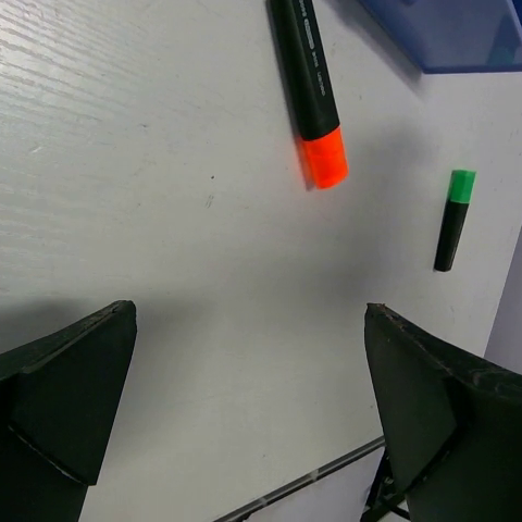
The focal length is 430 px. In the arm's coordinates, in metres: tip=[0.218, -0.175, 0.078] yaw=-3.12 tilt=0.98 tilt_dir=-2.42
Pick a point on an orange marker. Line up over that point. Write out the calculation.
Orange marker: at (303, 57)
Where the gripper would land: (140, 271)
Offset right in the image ≈ 0.094 m
Offset up in the image ≈ 0.096 m
Image right, in the arm's axes = (cos(yaw), sin(yaw)) = (cos(-3.12), sin(-3.12)) = (-1.000, -0.022)
Image up, in the arm's axes = (-sin(yaw), cos(yaw)) = (0.022, -1.000)
Move = offset right * image right + offset up * image up = 0.094 * (-1.000, -0.022) + 0.096 * (0.022, -1.000) = (-0.092, -0.098) m
Target = tip + move = (0.218, -0.175) + (-0.092, -0.098) = (0.126, -0.273) m
Distance to move = sqrt((-0.092)^2 + (-0.098)^2) = 0.134 m
Already lined up (within 0.02 m)? 0.134 >= 0.02, so no
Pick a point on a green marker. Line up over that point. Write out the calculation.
Green marker: at (462, 178)
Where the gripper would land: (140, 271)
Offset right in the image ≈ 0.349 m
Offset up in the image ≈ 0.012 m
Image right, in the arm's axes = (cos(yaw), sin(yaw)) = (cos(-3.12), sin(-3.12)) = (-1.000, -0.022)
Image up, in the arm's axes = (-sin(yaw), cos(yaw)) = (0.022, -1.000)
Move = offset right * image right + offset up * image up = 0.349 * (-1.000, -0.022) + 0.012 * (0.022, -1.000) = (-0.349, -0.020) m
Target = tip + move = (0.218, -0.175) + (-0.349, -0.020) = (-0.131, -0.195) m
Distance to move = sqrt((-0.349)^2 + (-0.020)^2) = 0.350 m
Already lined up (within 0.02 m)? 0.350 >= 0.02, so no
